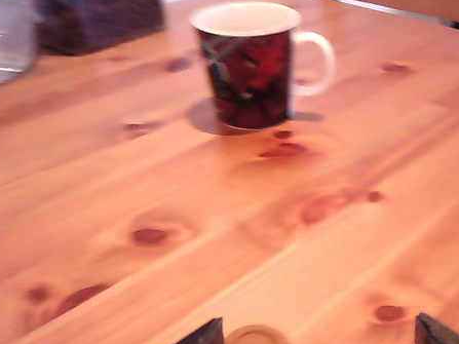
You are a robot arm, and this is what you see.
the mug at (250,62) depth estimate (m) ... 0.349
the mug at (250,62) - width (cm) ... 9.7
